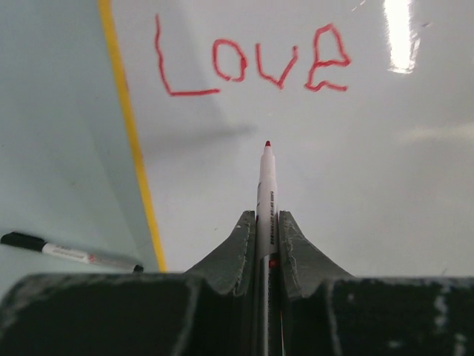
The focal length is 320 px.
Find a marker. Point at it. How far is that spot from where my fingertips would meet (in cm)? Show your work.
Where the fingertips would meet: pixel (269, 219), depth ≈ 14.9 cm
Marker: pixel (18, 240), depth ≈ 31.8 cm
Ahead = object depth − fingertip depth = 31.8 − 14.9 = 16.9 cm
Right of the fingertips ≈ -25.6 cm
Down from the fingertips ≈ 4.4 cm
Distance = √(ahead² + right² + down²) = √(16.9² + (-25.6)² + 4.4²) = 31.0 cm
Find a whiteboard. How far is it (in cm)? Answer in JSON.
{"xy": [411, 101], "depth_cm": 20.5}
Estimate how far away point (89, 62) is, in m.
0.373
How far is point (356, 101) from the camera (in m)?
0.203
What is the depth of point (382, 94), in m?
0.202
